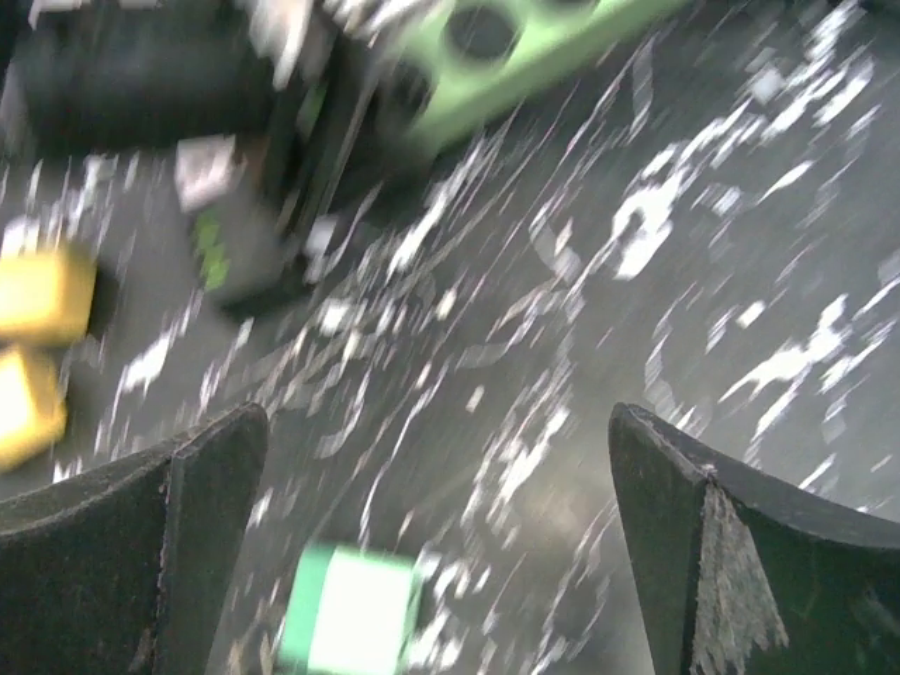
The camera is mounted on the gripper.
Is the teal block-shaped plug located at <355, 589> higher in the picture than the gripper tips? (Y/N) N.
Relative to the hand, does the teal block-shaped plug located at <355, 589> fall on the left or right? I'd say left.
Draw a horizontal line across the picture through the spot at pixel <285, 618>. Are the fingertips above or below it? The fingertips appear above the spot at pixel <285, 618> in the picture.
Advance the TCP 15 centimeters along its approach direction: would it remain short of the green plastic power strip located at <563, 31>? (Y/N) Y
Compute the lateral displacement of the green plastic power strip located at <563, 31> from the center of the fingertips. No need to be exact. Around 5 centimeters right.
